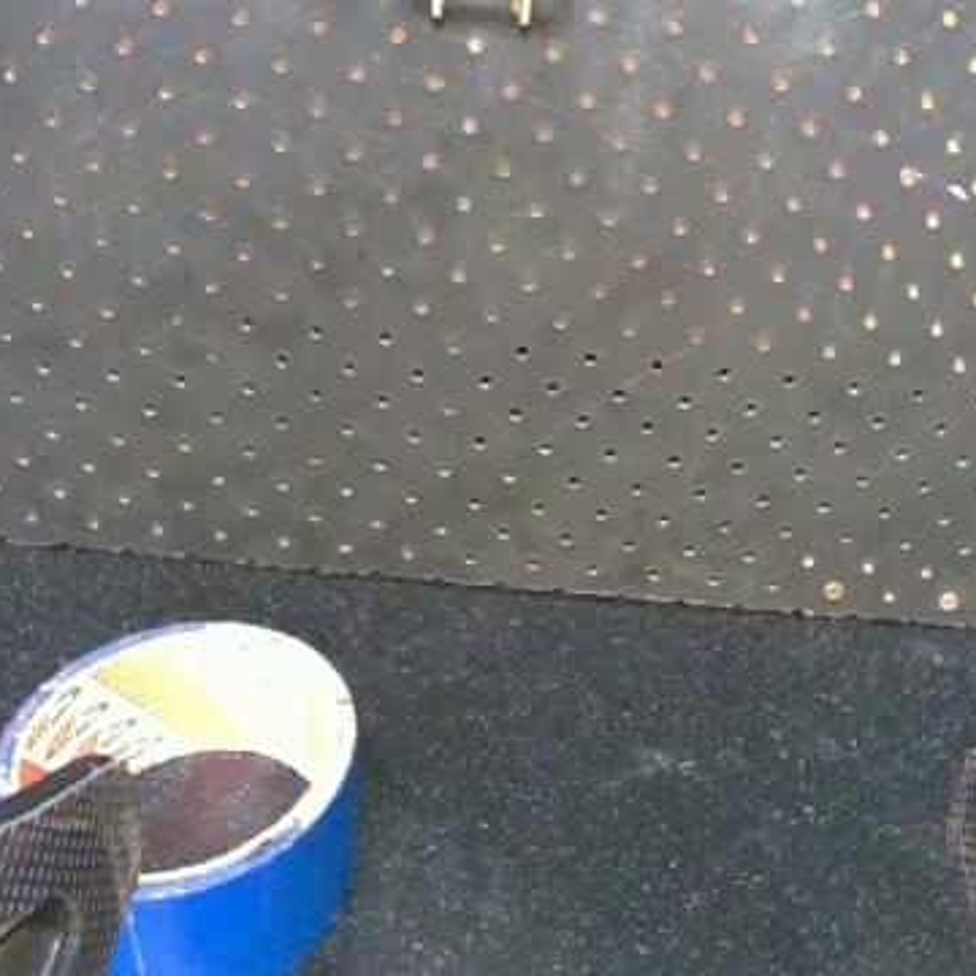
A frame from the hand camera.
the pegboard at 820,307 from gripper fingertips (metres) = 0.27
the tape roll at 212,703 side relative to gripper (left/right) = left
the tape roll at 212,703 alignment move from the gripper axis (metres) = 0.11 to the left and 0.12 down
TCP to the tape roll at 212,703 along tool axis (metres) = 0.14
